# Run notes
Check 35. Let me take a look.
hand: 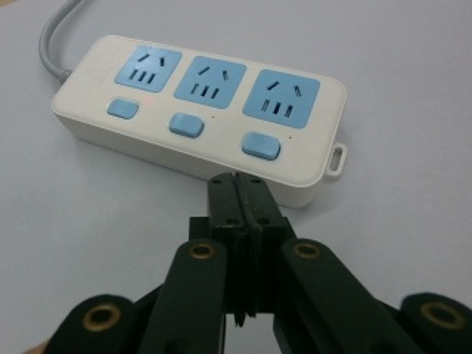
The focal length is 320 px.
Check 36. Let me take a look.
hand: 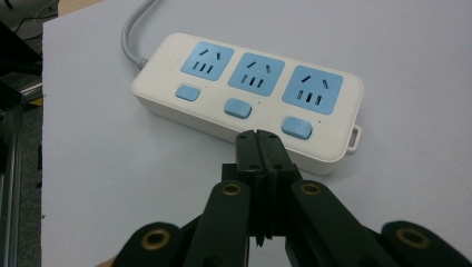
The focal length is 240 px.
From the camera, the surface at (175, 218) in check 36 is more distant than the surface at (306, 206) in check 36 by 0.106 metres.
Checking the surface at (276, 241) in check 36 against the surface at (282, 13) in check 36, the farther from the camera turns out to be the surface at (282, 13) in check 36.
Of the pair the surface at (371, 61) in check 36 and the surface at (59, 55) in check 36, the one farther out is the surface at (59, 55) in check 36.
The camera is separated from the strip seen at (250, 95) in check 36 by 0.171 metres.
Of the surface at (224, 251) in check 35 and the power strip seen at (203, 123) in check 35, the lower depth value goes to the surface at (224, 251) in check 35.
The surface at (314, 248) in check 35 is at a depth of 0.076 metres.
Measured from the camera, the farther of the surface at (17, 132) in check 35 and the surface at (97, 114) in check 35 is the surface at (17, 132) in check 35.
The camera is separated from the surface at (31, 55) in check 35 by 0.253 metres.
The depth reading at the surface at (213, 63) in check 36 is 0.189 metres.
